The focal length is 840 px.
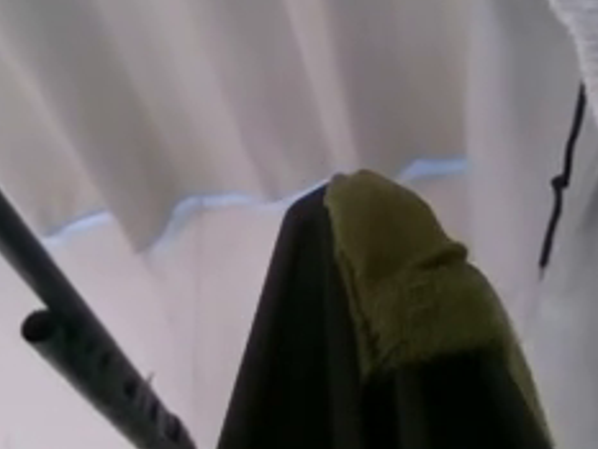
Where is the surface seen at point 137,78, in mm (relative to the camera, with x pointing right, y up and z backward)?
(-246, 222, -1267)

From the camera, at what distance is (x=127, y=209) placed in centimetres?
140.1

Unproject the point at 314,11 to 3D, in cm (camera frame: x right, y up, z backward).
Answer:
(2.0, 28.5, -112.3)

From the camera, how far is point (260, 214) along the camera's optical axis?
4.861ft

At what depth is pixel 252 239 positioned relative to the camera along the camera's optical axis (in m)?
1.452

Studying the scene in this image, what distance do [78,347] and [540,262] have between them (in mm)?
304

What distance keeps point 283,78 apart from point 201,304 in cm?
40.3

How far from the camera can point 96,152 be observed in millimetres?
1294

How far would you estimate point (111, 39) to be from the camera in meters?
1.199

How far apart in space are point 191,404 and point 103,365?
737 mm

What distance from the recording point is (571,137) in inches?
17.95

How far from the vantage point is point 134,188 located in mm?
1396

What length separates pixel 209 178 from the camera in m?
1.481

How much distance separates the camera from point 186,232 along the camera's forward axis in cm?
149.0

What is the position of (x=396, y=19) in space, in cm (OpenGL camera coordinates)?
(13.7, 29.0, -118.7)
